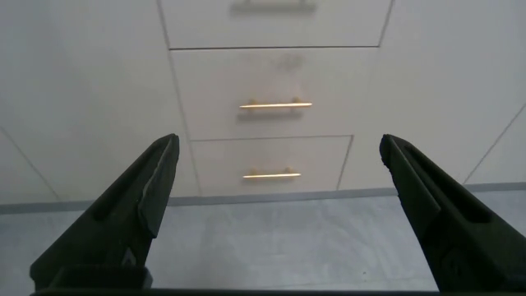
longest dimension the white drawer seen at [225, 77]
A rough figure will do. About 38 centimeters, I think.
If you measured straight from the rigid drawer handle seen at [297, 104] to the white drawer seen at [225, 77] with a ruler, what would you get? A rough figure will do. Close to 15 centimeters.
